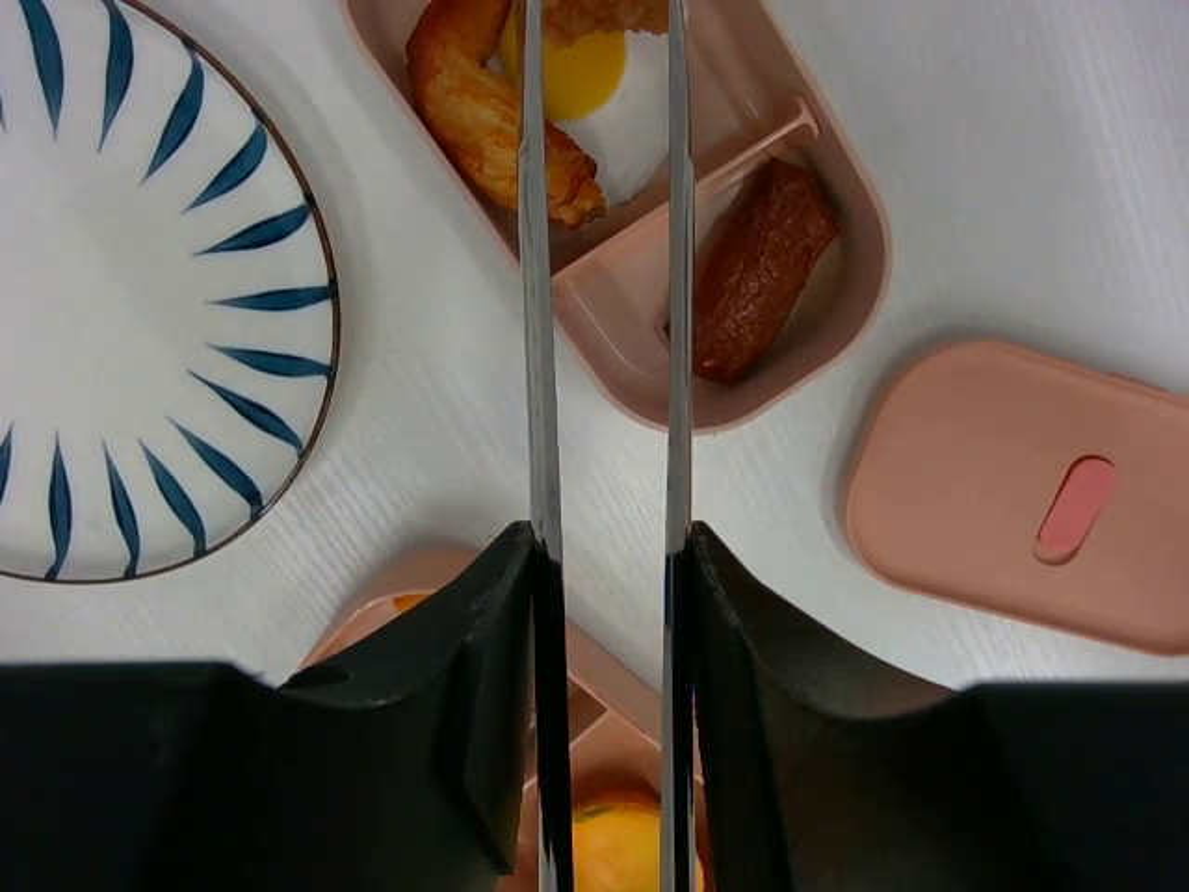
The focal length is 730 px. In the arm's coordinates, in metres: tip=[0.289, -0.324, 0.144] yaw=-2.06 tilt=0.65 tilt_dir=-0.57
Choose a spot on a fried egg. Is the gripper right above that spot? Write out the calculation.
Fried egg: at (604, 82)
Where the gripper would land: (592, 424)
Error right in the image ≈ 0.006 m
Error up in the image ≈ 0.115 m
Image right, in the arm's axes = (cos(yaw), sin(yaw)) = (cos(-2.06), sin(-2.06)) = (-0.470, -0.883)
Image up, in the arm's axes = (-sin(yaw), cos(yaw)) = (0.883, -0.470)
Move = error right × image right + error up × image up = 0.006 × (-0.470, -0.883) + 0.115 × (0.883, -0.470) = (0.099, -0.059) m
Goal = tip + move = (0.289, -0.324) + (0.099, -0.059) = (0.388, -0.383) m
Length of the move = √(0.099² + (-0.059)²) = 0.115 m
Lined up (within 0.02 m)? 0.115 ≥ 0.02, so no
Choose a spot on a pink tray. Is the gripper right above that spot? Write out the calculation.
Pink tray: at (762, 110)
Where the gripper would land: (592, 424)
Error right in the image ≈ 0.055 m
Error up in the image ≈ 0.105 m
Image right, in the arm's axes = (cos(yaw), sin(yaw)) = (cos(-2.06), sin(-2.06)) = (-0.470, -0.883)
Image up, in the arm's axes = (-sin(yaw), cos(yaw)) = (0.883, -0.470)
Move = error right × image right + error up × image up = 0.055 × (-0.470, -0.883) + 0.105 × (0.883, -0.470) = (0.067, -0.098) m
Goal = tip + move = (0.289, -0.324) + (0.067, -0.098) = (0.356, -0.422) m
Length of the move = √(0.067² + (-0.098)²) = 0.119 m
Lined up (within 0.02 m)? 0.119 ≥ 0.02, so no
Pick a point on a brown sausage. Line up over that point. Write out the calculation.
Brown sausage: at (783, 223)
Where the gripper would land: (592, 424)
Error right in the image ≈ 0.063 m
Error up in the image ≈ 0.070 m
Image right, in the arm's axes = (cos(yaw), sin(yaw)) = (cos(-2.06), sin(-2.06)) = (-0.470, -0.883)
Image up, in the arm's axes = (-sin(yaw), cos(yaw)) = (0.883, -0.470)
Move = error right × image right + error up × image up = 0.063 × (-0.470, -0.883) + 0.070 × (0.883, -0.470) = (0.032, -0.089) m
Goal = tip + move = (0.289, -0.324) + (0.032, -0.089) = (0.321, -0.413) m
Length of the move = √(0.032² + (-0.089)²) = 0.095 m
Lined up already (within 0.02 m)? 0.095 ≥ 0.02, so no
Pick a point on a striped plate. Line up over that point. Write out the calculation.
Striped plate: at (171, 296)
Where the gripper would land: (592, 424)
Error right in the image ≈ -0.145 m
Error up in the image ≈ 0.050 m
Image right, in the arm's axes = (cos(yaw), sin(yaw)) = (cos(-2.06), sin(-2.06)) = (-0.470, -0.883)
Image up, in the arm's axes = (-sin(yaw), cos(yaw)) = (0.883, -0.470)
Move = error right × image right + error up × image up = -0.145 × (-0.470, -0.883) + 0.050 × (0.883, -0.470) = (0.112, 0.105) m
Goal = tip + move = (0.289, -0.324) + (0.112, 0.105) = (0.401, -0.219) m
Length of the move = √(0.112² + 0.105²) = 0.154 m
Lined up already (within 0.02 m)? 0.154 ≥ 0.02, so no
